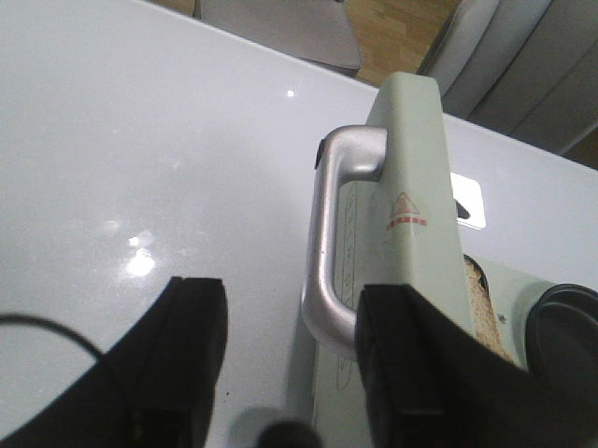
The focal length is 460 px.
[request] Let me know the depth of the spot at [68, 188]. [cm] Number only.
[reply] 43.1
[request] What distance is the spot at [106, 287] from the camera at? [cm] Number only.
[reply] 39.2
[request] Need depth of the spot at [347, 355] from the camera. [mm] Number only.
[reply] 207
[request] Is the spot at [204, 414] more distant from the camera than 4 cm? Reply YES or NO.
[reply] YES
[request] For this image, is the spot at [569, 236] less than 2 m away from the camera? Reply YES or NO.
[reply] YES
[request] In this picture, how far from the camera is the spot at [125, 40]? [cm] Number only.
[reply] 56.9
